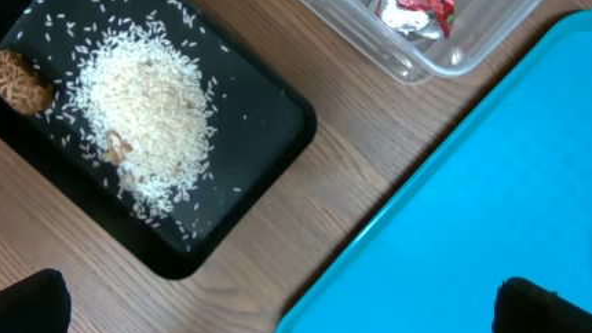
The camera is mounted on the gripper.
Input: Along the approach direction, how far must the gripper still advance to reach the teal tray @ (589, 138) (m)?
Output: 0.26 meters
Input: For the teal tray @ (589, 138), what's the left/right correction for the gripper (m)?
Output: Right by 0.26 meters
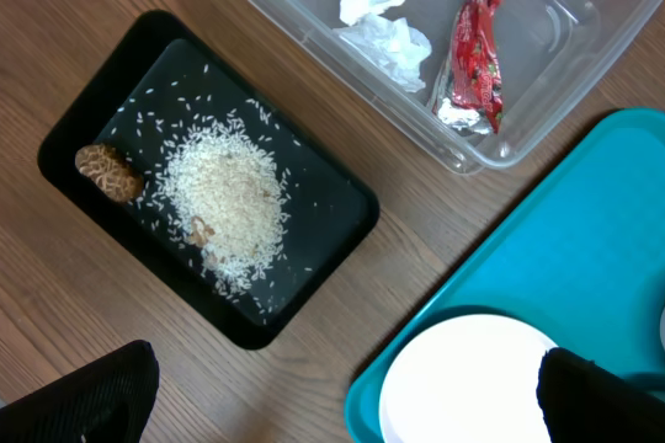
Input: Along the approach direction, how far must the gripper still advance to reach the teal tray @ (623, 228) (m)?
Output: 0.26 meters
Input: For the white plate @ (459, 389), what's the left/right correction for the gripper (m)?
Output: Right by 0.11 meters
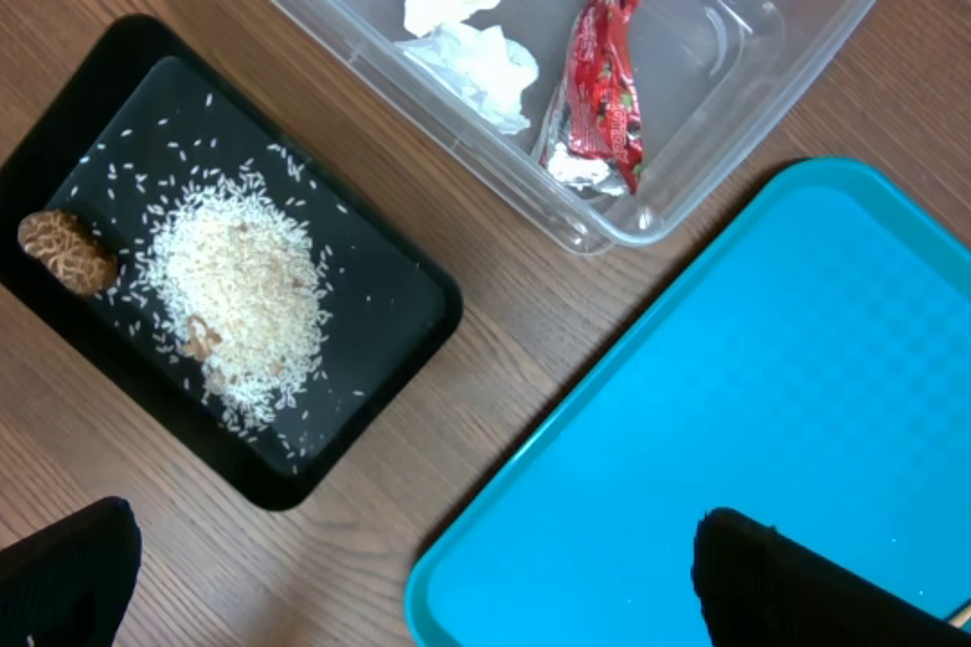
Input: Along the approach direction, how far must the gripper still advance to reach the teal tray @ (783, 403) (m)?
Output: 0.25 meters
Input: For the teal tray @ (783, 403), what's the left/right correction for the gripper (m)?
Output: Right by 0.24 meters
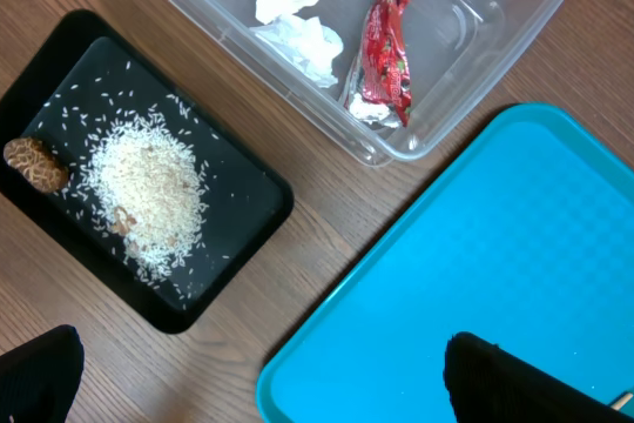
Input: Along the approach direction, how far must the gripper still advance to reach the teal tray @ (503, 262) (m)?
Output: 0.25 meters
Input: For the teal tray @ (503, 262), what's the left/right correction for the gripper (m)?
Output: Right by 0.24 meters
